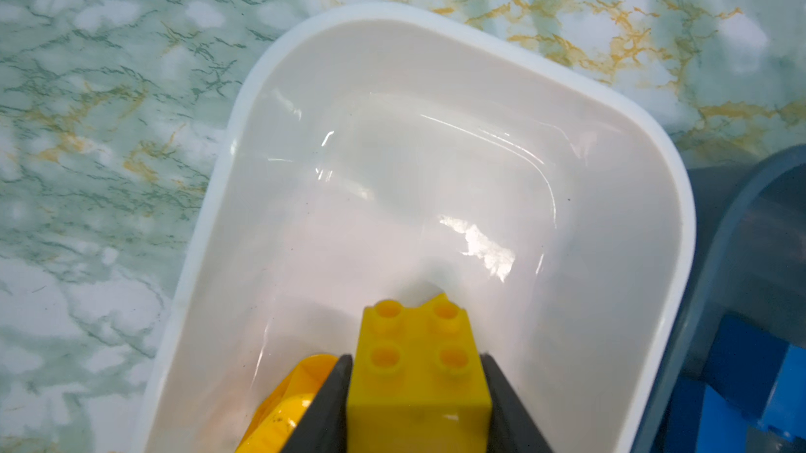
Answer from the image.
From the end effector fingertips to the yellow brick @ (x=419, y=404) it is 2 centimetres.
